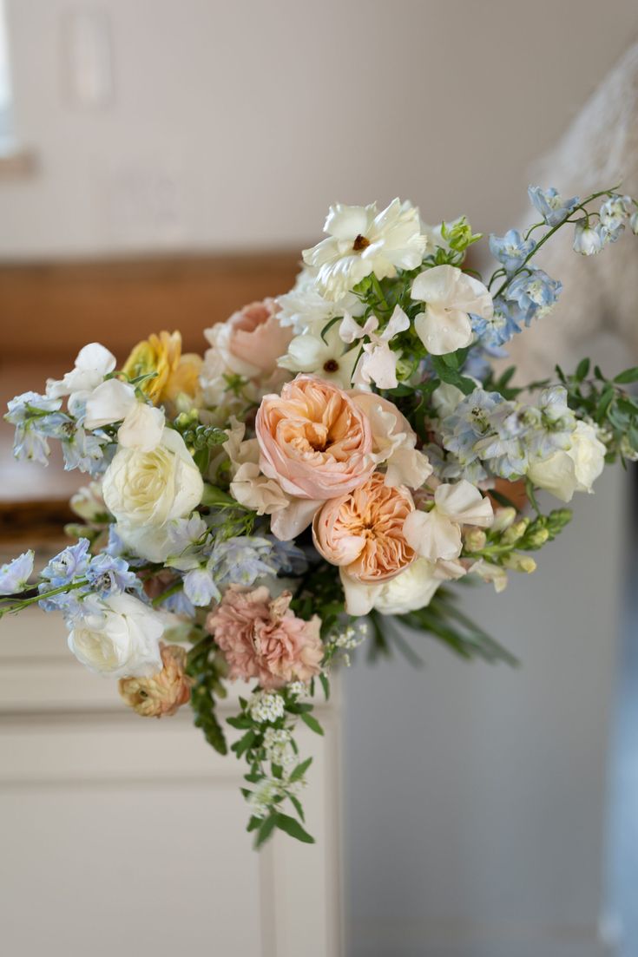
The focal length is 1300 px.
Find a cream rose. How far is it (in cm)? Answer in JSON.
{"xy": [153, 483], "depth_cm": 76.2}
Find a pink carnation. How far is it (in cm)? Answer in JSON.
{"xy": [266, 638], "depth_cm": 79.0}
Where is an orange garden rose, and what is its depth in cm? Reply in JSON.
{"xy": [313, 439], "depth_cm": 77.1}
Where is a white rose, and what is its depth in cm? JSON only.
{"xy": [393, 591], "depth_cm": 83.6}
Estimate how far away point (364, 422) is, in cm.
76.5
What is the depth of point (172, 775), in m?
0.984
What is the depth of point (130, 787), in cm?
98.1
